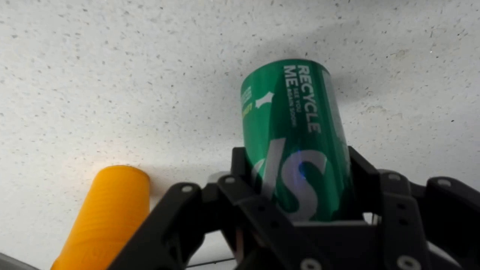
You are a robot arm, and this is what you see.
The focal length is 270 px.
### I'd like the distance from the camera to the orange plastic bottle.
25.6 cm

